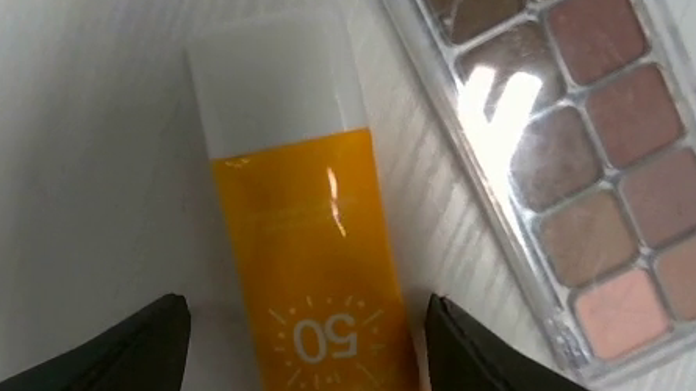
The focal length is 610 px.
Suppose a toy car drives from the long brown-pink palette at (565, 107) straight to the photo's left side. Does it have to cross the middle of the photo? yes
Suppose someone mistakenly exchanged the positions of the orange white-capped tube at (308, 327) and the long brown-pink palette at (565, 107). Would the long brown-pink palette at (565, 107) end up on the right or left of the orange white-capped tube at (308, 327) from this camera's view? left
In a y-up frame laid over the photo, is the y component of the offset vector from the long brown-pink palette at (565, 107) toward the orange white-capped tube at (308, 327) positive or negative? negative
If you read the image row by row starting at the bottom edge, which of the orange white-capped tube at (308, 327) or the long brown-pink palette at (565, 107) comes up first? the orange white-capped tube
